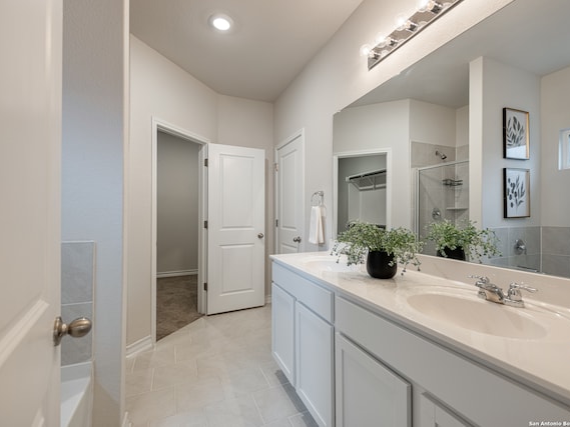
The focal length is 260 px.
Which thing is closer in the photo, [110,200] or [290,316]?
[110,200]

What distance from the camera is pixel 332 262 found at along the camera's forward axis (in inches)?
71.4

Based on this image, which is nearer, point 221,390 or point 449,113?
point 449,113

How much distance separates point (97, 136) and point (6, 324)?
110 centimetres

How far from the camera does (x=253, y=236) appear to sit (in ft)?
10.6

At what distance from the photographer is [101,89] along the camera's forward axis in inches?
48.6

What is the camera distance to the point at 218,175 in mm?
3035

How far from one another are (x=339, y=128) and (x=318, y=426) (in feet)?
6.37

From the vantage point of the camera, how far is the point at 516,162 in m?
1.04

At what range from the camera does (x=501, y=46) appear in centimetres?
105

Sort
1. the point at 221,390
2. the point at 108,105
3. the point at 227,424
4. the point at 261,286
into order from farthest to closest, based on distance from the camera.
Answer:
the point at 261,286 > the point at 221,390 > the point at 227,424 > the point at 108,105

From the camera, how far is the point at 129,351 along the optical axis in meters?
2.20

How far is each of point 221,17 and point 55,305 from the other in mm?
2193

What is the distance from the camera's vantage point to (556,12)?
897mm

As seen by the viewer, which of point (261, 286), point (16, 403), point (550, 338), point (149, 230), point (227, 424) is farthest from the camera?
point (261, 286)

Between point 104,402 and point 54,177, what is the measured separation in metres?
1.22

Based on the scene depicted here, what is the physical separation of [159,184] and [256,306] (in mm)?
2844

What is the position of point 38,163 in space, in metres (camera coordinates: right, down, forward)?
(-0.46, -0.09, 0.51)

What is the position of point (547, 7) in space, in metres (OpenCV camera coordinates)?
(0.94, -0.74, 0.91)

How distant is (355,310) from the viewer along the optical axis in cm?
107

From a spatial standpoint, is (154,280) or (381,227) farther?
(154,280)

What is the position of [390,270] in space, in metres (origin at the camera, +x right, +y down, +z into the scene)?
(0.52, 0.28, 1.29)

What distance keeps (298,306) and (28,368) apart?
1241mm
